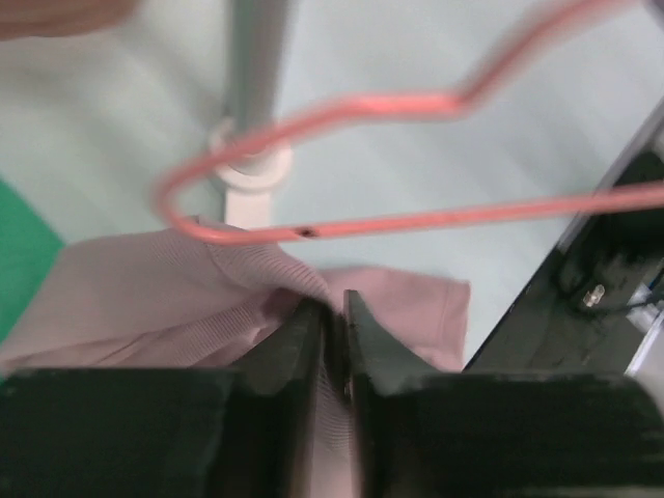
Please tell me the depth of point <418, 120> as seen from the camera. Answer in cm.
34.3cm
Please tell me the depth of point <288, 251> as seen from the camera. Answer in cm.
29.3cm
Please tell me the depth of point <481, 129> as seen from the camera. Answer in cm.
36.0cm
